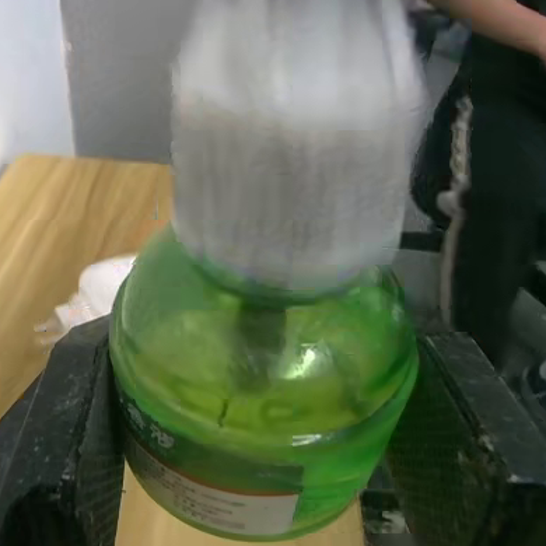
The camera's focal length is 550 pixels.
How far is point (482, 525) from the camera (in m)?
0.060
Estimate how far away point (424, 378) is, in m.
0.074
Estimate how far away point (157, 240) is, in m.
0.076
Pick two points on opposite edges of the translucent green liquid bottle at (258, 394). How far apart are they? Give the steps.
True size ≈ 3.7 cm
Edges: (114, 368), (396, 420)
Size in the image = √((396 - 114)² + (420 - 368)²) = 287 px
